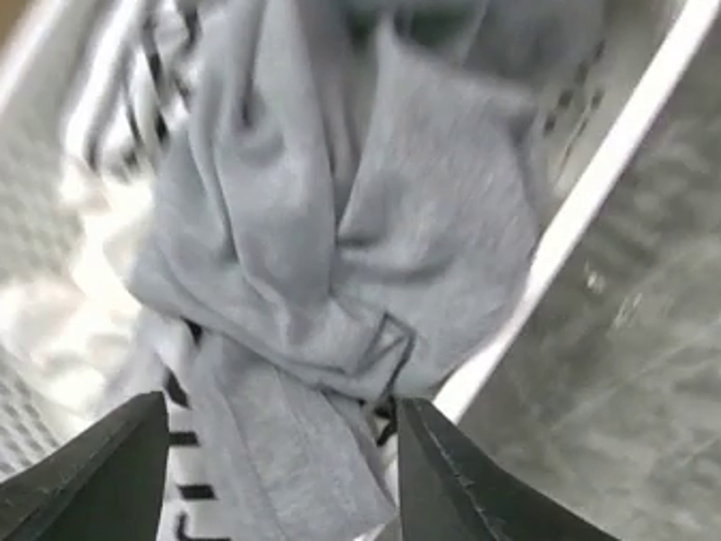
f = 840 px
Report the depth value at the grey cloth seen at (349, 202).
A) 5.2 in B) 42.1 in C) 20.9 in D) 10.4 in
D
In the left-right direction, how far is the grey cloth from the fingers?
Right 0.7 in
